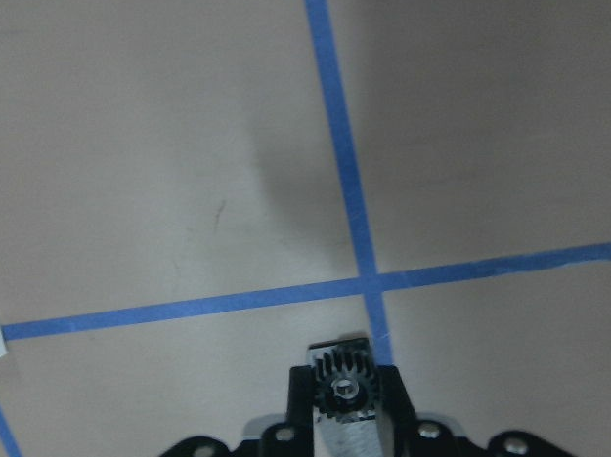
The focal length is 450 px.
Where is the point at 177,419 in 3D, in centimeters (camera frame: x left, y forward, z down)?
(7.7, 27.3, 11.5)

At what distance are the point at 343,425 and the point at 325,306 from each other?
0.12 metres

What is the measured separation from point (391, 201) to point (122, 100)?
5.55 inches

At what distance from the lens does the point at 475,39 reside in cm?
20.4

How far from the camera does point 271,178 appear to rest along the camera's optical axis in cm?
22.8

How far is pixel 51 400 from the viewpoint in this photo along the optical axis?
0.27 metres

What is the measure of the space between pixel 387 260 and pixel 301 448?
14.1 centimetres

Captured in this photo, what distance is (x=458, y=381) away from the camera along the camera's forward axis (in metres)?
0.26

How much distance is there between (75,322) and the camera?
10.16 inches

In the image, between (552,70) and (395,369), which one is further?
(552,70)

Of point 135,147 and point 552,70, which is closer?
point 552,70

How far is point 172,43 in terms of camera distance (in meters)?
0.21

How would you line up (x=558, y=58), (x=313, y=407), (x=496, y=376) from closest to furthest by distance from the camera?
(x=313, y=407) < (x=558, y=58) < (x=496, y=376)

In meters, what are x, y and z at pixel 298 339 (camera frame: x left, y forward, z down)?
(0.004, 0.253, 0.062)

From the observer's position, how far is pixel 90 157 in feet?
0.76

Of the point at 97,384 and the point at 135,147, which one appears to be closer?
the point at 135,147

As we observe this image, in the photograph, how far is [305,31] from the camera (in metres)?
0.21

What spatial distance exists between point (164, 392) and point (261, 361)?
0.06 metres

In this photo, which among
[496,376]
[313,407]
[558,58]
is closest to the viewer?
[313,407]

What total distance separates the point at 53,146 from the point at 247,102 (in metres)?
0.10

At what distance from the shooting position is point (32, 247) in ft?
0.81

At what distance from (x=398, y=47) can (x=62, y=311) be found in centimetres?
22.7

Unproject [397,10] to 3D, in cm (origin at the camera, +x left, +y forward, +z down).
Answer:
(-4.1, 20.3, -9.8)
